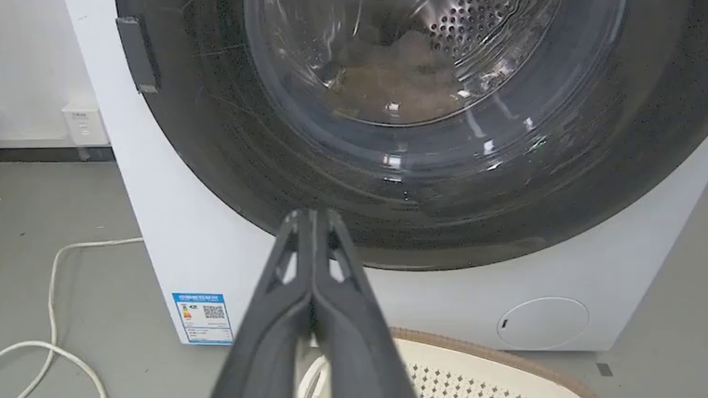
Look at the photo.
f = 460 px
1. Estimate the camera's range to the door seen at (x=686, y=104). A rough figure will do. Reply in plain English.
It's 0.37 m away.
2. Measure the straight-line distance from the door seen at (x=686, y=104) to the point at (x=177, y=183). A rough figure will do. Reply in plain English.
0.47 m
3. Depth to the point at (x=638, y=102), please. A rough figure will do. Reply in plain English.
About 0.37 m from the camera.
4. What depth does the camera see the point at (x=272, y=226) at? A rough figure will do. Reply in plain English.
The point at (x=272, y=226) sits about 0.46 m away.
